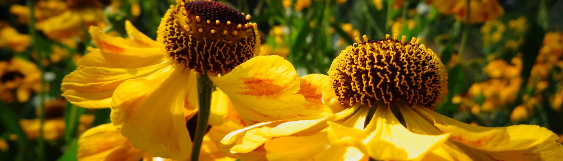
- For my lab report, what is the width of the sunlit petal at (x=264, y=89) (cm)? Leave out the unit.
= 1.1
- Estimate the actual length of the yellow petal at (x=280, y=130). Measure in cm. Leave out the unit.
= 2.0
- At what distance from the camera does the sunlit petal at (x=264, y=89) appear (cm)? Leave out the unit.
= 9.7
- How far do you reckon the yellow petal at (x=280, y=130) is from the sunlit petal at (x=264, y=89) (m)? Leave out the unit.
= 0.015
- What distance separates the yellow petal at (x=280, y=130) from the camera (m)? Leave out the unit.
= 0.083
